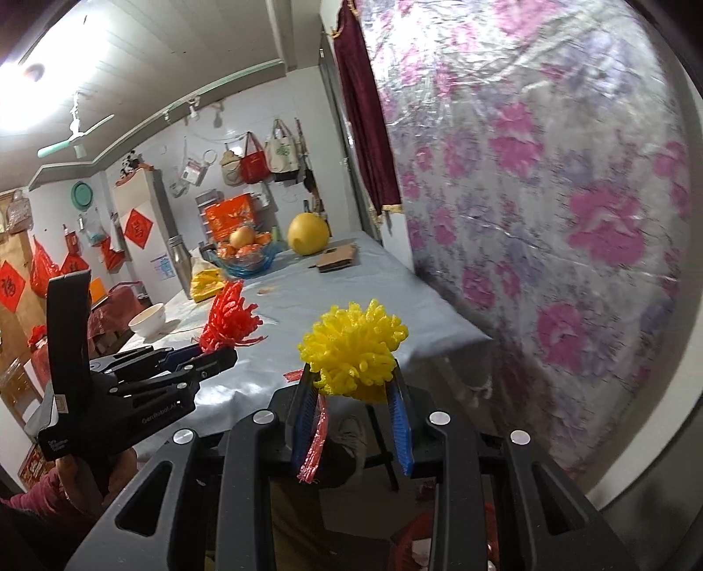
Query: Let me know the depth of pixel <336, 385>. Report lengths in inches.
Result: approx. 4.2 inches
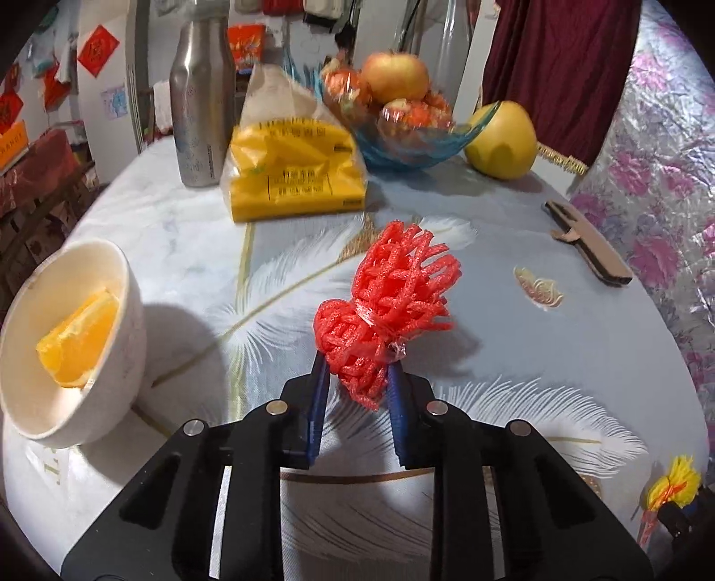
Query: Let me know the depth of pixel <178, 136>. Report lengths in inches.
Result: approx. 8.3 inches
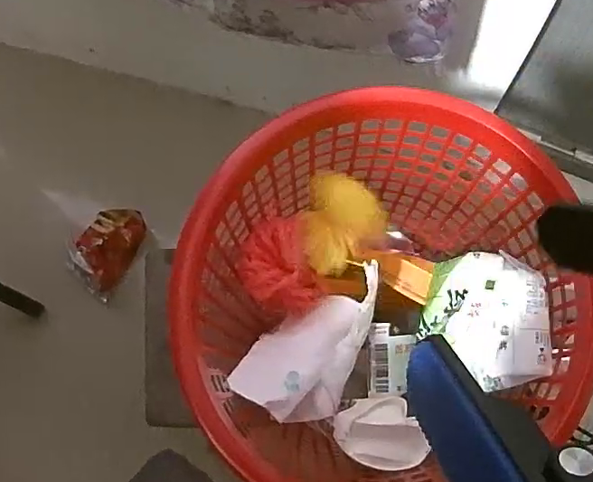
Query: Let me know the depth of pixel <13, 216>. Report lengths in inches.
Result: approx. 29.0 inches
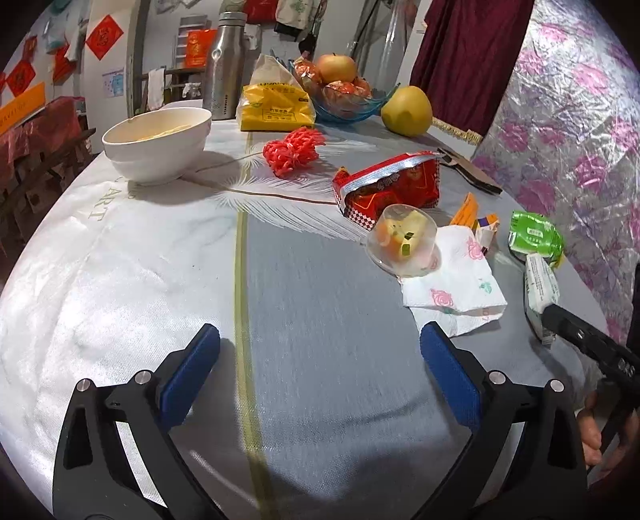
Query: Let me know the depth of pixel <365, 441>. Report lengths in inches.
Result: approx. 3.6 inches
